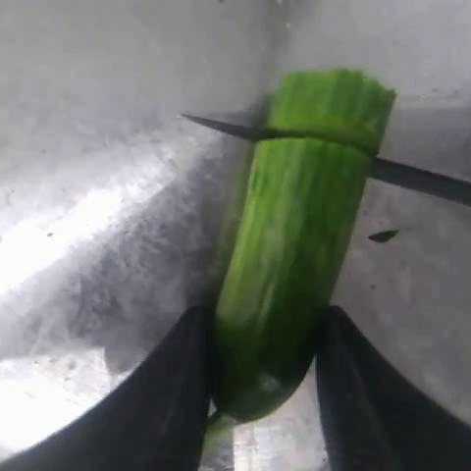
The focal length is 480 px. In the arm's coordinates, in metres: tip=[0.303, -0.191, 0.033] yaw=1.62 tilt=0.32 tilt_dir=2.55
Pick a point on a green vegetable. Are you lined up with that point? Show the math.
Green vegetable: pixel (288, 266)
Going straight down, the gripper lands at: (263, 342)
Offset right in the image ≈ 0.001 m
Offset up in the image ≈ 0.023 m
Image right, in the arm's axes = (cos(yaw), sin(yaw)) = (cos(1.62), sin(1.62)) = (-0.049, 0.999)
Image up, in the arm's axes = (-sin(yaw), cos(yaw)) = (-0.999, -0.049)
Move = offset right × image right + offset up × image up = 0.001 × (-0.049, 0.999) + 0.023 × (-0.999, -0.049) = (-0.023, 0.000) m
Target = tip + move = (0.303, -0.191) + (-0.023, 0.000) = (0.280, -0.191) m
Length of the move = √((-0.023)² + 0.000²) = 0.023 m
Lined up (within 0.02 m)? 0.023 ≥ 0.02, so no
